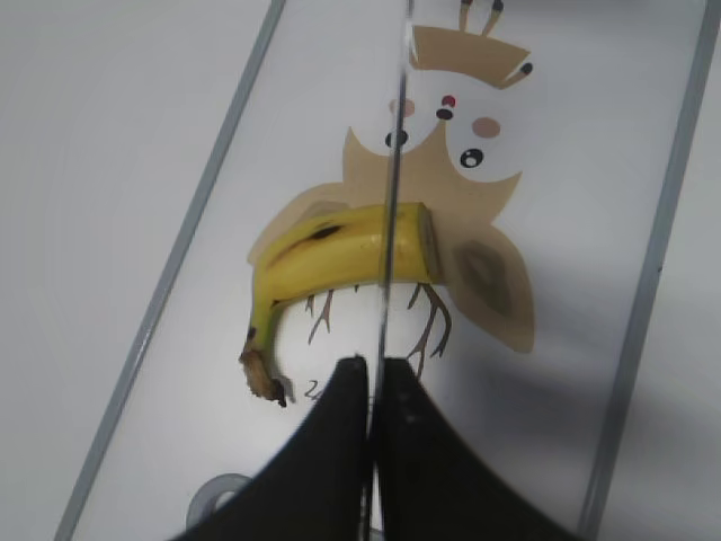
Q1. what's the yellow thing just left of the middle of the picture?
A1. a cut piece of banana

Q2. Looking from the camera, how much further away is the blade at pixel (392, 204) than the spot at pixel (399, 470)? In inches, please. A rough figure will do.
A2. 7 in

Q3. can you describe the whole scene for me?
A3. a white board with grey edging fills most of the view, and it has a tan cartoon animal printed on it that appears upside down. a piece of banana with its peel on and one end cut off rests on the drawing. a thin metal blade with a dark holder at the bottom runs up through the middle of the view.

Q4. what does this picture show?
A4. a cut piece of banana lies on a white board with a cartoon animal printed on it, with a thin blade seen edge-on above it.

